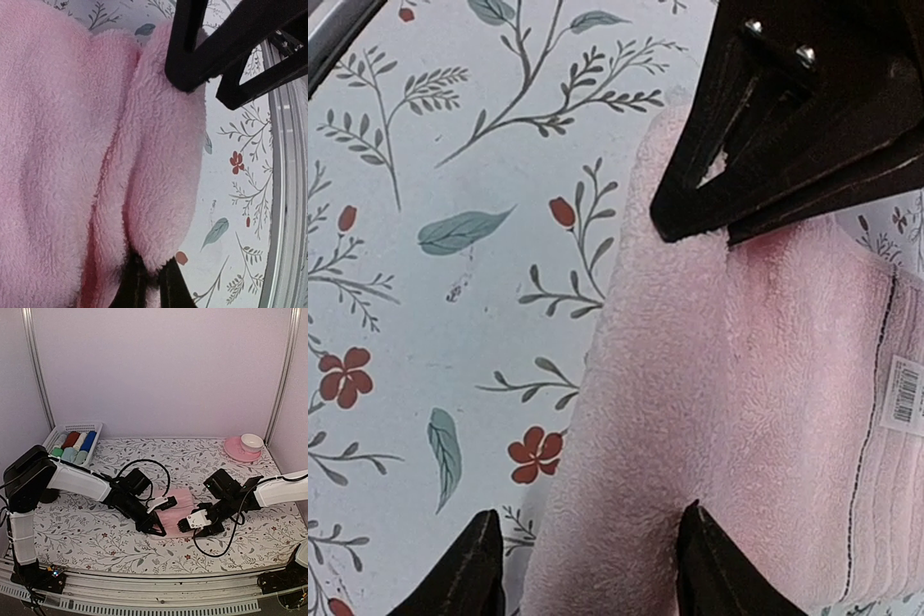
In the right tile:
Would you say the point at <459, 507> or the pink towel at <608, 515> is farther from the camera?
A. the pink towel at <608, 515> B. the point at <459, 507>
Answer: B
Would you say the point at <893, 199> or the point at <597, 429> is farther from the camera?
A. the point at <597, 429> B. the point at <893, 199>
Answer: B
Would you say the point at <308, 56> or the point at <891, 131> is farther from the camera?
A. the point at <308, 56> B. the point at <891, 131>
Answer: A
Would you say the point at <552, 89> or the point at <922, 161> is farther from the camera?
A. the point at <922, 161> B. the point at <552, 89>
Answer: B
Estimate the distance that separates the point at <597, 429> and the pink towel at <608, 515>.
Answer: 0.022 m
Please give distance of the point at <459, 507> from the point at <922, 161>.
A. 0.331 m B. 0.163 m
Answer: B
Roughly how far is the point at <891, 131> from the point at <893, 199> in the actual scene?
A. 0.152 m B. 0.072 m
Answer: A
